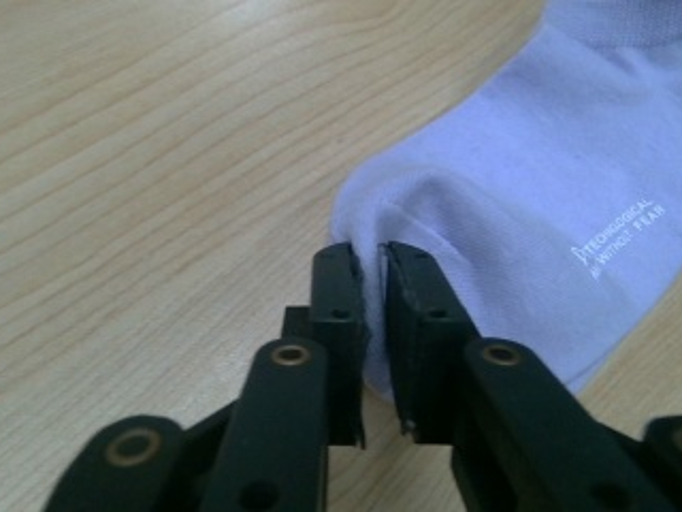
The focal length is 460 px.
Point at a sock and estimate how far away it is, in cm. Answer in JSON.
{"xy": [567, 186], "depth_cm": 13.7}
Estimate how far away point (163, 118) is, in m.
0.152
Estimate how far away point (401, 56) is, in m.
0.168
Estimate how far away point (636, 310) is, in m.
0.128
